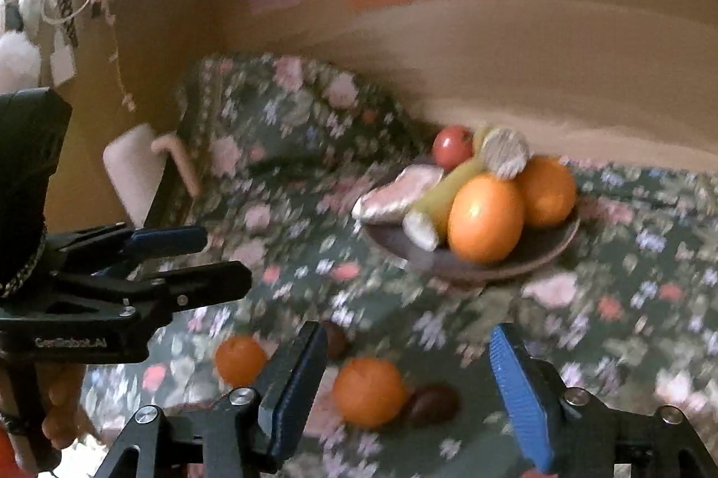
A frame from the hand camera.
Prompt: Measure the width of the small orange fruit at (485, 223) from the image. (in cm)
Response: It measures about 5.0cm.

